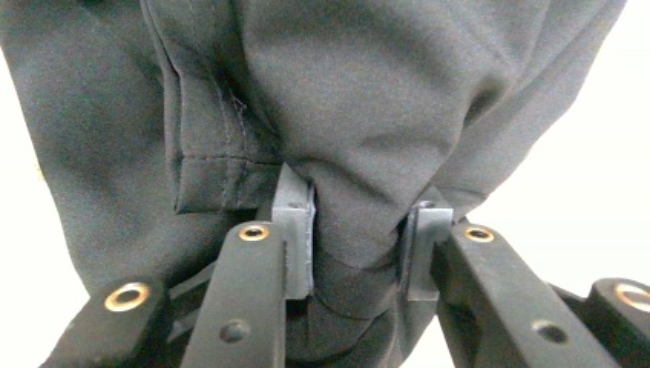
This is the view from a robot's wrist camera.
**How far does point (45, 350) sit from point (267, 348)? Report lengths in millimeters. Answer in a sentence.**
In the real scene, point (267, 348) and point (45, 350) are separated by 111 mm, point to point.

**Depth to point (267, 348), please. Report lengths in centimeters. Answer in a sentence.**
Point (267, 348) is at a depth of 4.1 cm.

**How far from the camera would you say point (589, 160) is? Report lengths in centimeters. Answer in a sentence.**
From the viewpoint of this photo, point (589, 160) is 14.9 cm away.

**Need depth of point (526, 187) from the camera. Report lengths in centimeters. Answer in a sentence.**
From the viewpoint of this photo, point (526, 187) is 14.2 cm away.

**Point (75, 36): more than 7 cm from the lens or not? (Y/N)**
Y

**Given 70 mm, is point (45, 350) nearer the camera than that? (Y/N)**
N

